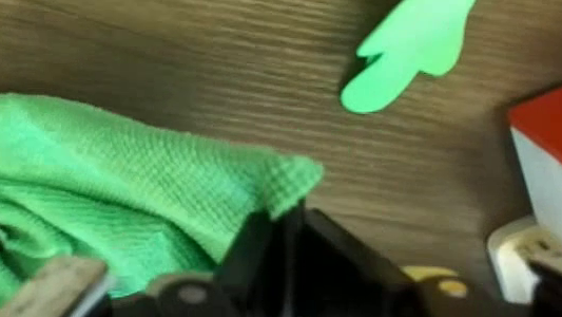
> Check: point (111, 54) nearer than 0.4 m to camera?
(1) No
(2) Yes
2
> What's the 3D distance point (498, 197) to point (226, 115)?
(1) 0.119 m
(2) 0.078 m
1
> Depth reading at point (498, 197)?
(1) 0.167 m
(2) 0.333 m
2
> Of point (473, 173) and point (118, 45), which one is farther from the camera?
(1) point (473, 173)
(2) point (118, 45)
1
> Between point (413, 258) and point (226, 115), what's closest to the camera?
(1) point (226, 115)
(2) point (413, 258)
1
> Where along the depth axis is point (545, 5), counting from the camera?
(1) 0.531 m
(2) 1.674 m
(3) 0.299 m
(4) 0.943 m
3
